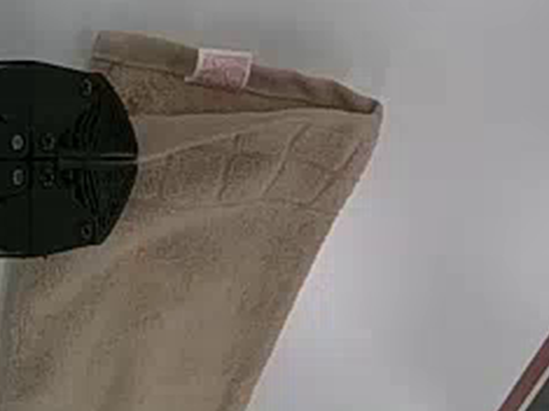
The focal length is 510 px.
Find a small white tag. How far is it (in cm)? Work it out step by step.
Pixel: (220, 73)
Edge pixels: (197, 64), (248, 72)
Apparent size = sqrt((248 - 197)^2 + (72 - 64)^2) = 52 px
Real size ≈ 2.5 cm
Distance from the camera = focal length * real size / apparent size = 510 * 2.5 / 52 = 24.5 cm
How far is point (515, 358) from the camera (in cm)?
58.2
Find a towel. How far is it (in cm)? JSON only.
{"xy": [143, 318], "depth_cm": 29.1}
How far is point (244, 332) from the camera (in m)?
0.332
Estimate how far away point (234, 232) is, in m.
0.289
